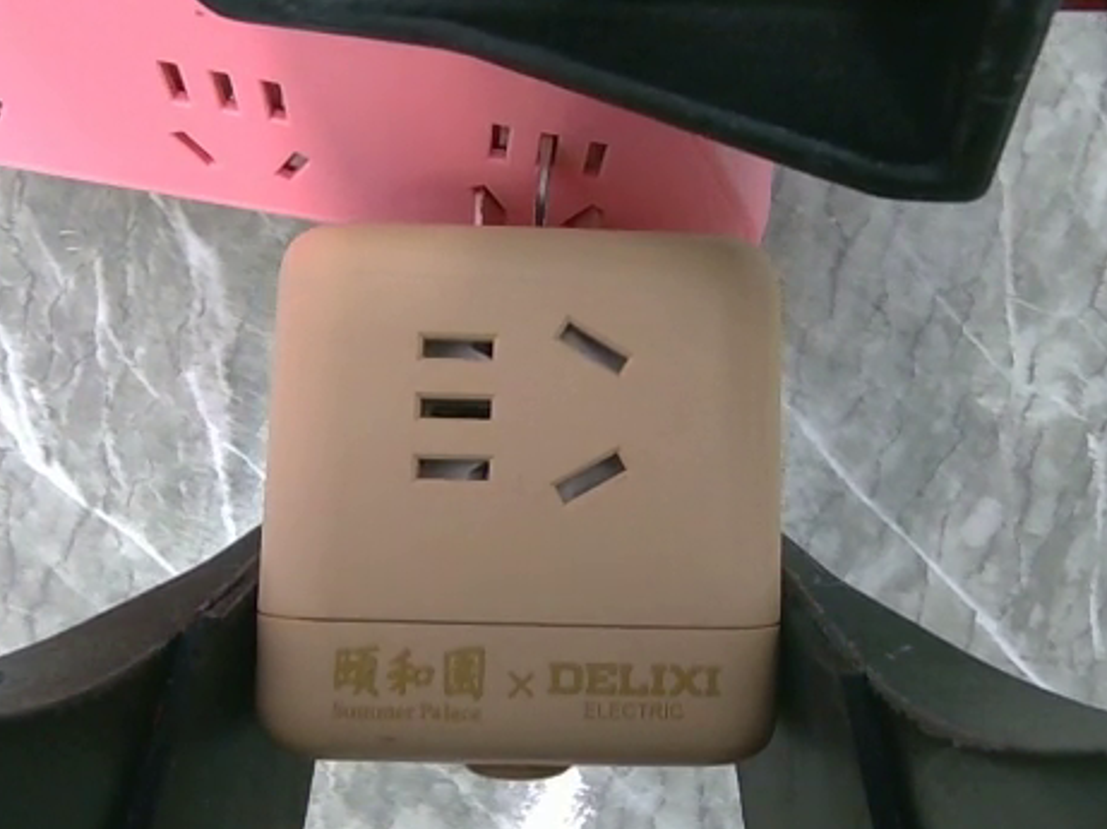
1. Estimate the tan cube socket adapter at x=519, y=426's real width, not how big it looks in the image. Answer in millimeters. No need to be exact. Format: JSON
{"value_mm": 54}
2. The tan cube socket adapter at x=519, y=426 or the metal prong at x=543, y=188: which one is farther away from the camera? Format: JSON
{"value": "metal prong"}
3. camera to the pink power strip at x=27, y=42 distance pls
Answer in millimeters. No need to be exact. Format: JSON
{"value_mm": 118}
